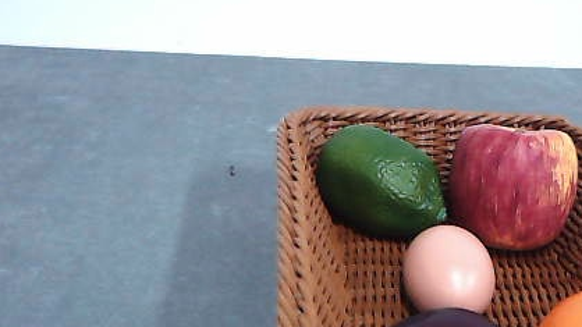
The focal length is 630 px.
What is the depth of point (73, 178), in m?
0.43
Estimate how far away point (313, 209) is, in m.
0.33
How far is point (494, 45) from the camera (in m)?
0.72
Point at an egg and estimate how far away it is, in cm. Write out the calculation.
Location: (449, 266)
Edges: (402, 267), (493, 269)
Apparent span = √((493 − 402)² + (269 − 267)²) = 91 px
Physical span ≈ 4.3 cm
Distance from the camera = focal length × physical span ÷ apparent span = 630 × 4.3 ÷ 91 = 29.8 cm
